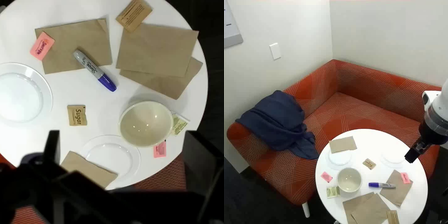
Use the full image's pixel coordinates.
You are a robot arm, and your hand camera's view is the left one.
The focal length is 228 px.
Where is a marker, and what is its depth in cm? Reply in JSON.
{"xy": [95, 69], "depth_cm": 54.2}
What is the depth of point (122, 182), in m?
0.736
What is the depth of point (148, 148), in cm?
67.3
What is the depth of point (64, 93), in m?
0.588
